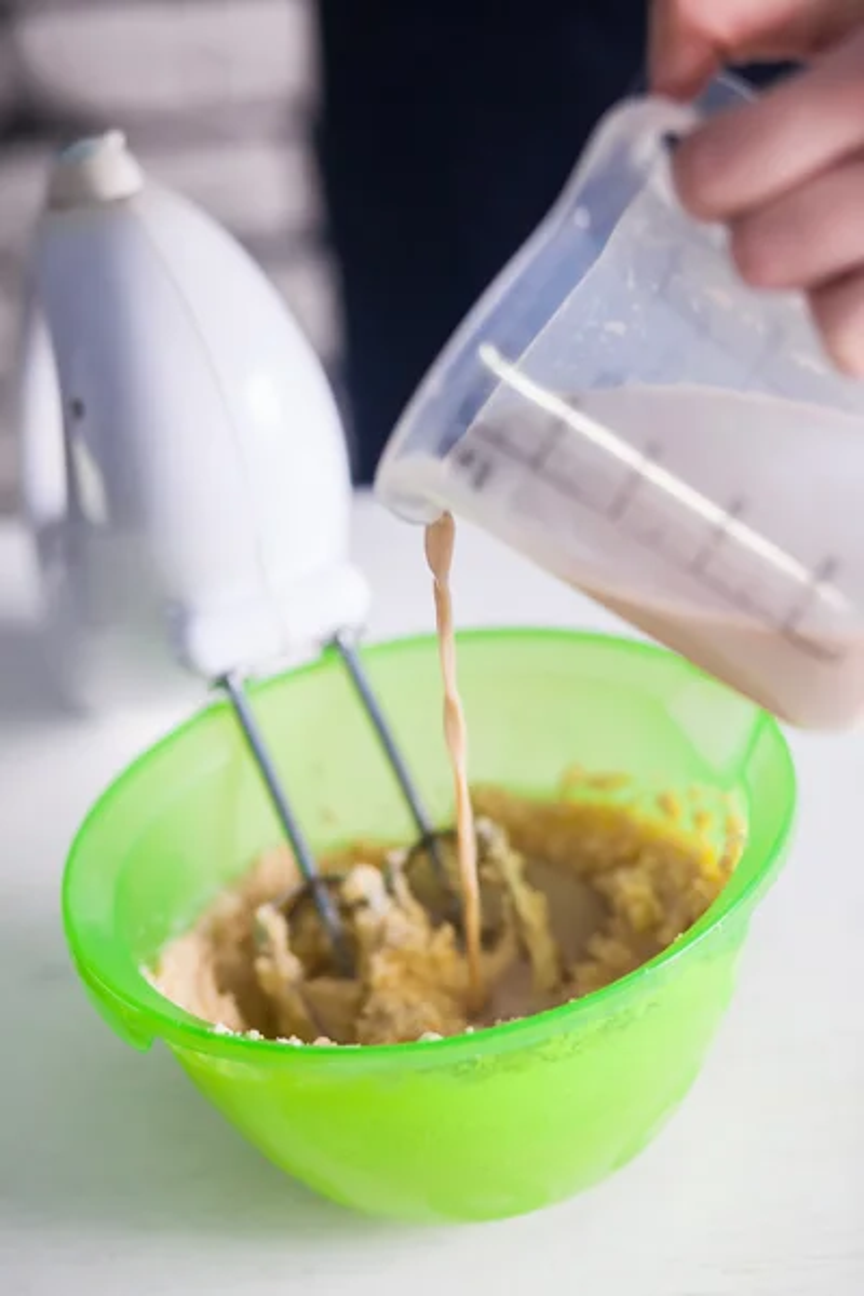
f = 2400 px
the pouring stream of liquid at (456, 744) tip-to-tip length ... 5.7 in
the pouring stream of liquid at (456, 744) to the green bowl rim at (459, 1042) straight line ... 5.4 in
longest extent of the creamy yellow mixture at (413, 938) ... 7.7 in
the hand mixer at (182, 463) → the creamy yellow mixture at (413, 938) length ... 8.2 in
real length of the green bowl rim at (459, 1042) ... 8.0 in
closest to lens, the creamy yellow mixture at (413, 938) or the green bowl rim at (459, 1042) ... the green bowl rim
